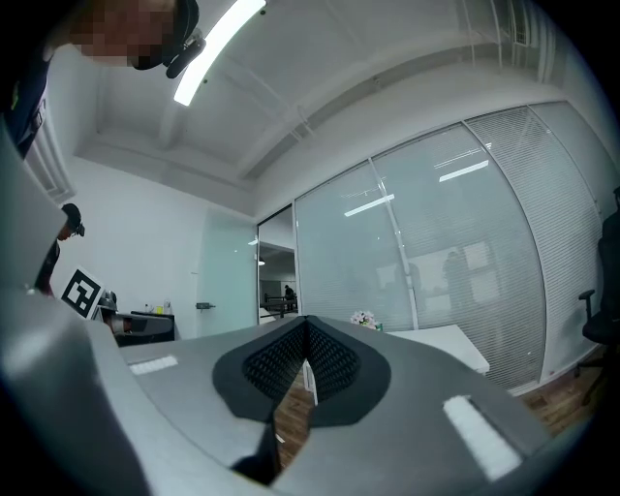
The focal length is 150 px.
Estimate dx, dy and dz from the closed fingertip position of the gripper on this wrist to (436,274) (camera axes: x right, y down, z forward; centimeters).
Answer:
(90.8, 15.8, 72.9)

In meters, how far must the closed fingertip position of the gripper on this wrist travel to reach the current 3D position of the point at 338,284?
1.293

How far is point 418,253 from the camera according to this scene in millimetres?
945

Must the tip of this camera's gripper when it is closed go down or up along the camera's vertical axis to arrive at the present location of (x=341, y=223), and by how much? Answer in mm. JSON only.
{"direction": "up", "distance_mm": 270}

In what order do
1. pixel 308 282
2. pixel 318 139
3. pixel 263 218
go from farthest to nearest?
pixel 263 218 > pixel 318 139 > pixel 308 282

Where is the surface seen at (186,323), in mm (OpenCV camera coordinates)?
(-1417, 902, 1267)

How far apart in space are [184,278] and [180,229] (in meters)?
0.616

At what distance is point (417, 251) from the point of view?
0.957m

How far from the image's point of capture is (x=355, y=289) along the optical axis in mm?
1225

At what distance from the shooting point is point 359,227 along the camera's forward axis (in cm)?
130.6

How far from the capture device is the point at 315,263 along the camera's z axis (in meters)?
1.539

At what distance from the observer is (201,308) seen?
1411 mm

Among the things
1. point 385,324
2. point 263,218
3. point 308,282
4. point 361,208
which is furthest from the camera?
point 263,218

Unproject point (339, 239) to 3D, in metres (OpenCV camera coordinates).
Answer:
(0.295, -0.051, 1.416)

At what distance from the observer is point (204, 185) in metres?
1.983

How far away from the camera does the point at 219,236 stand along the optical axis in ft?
6.155

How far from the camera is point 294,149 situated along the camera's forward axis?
2219mm

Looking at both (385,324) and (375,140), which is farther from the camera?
(375,140)

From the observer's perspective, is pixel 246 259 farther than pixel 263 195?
No

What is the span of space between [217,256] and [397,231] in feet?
6.918

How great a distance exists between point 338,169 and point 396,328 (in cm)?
169.2

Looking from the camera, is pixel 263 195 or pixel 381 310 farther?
pixel 263 195

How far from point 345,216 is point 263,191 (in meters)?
1.813

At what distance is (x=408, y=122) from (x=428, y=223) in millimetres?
1163

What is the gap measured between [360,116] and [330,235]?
1.657 metres

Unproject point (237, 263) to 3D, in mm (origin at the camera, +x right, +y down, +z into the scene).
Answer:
(-1054, 267, 2015)

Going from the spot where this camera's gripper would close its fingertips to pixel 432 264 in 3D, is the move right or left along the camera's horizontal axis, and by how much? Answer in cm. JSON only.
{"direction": "right", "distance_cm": 89.3}
